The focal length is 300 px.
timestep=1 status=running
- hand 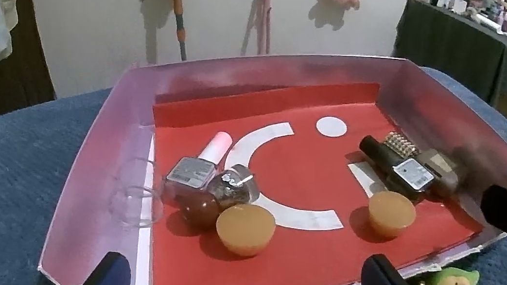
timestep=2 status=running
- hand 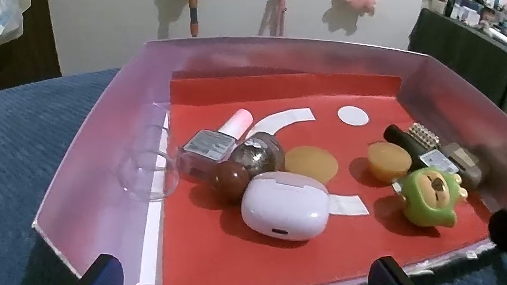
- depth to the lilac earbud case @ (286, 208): 16.2cm.
